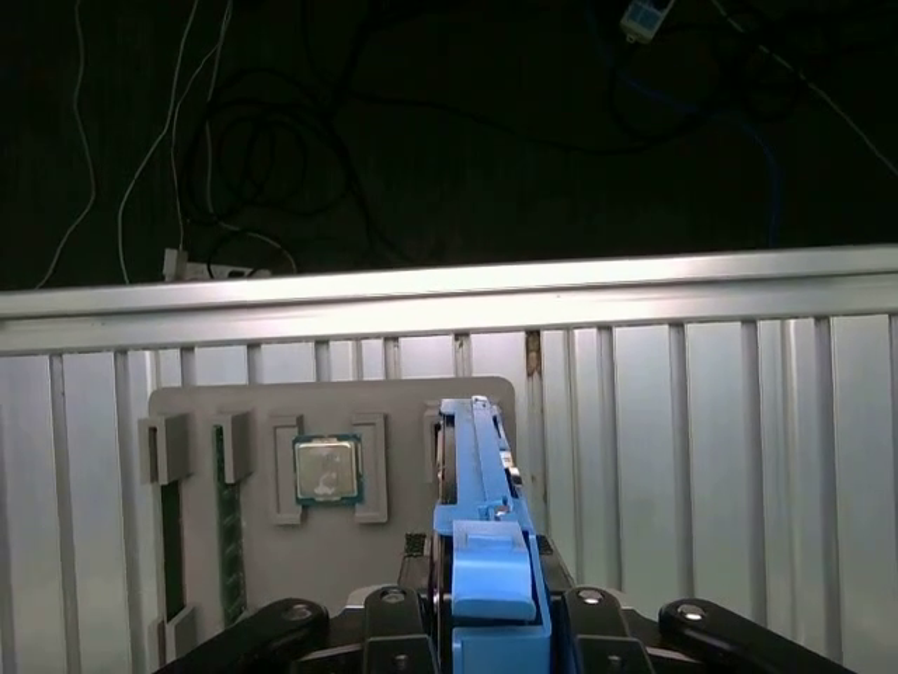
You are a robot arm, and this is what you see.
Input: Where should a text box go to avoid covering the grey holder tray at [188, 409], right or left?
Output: right
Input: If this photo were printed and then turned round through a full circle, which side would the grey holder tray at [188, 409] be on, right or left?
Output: left
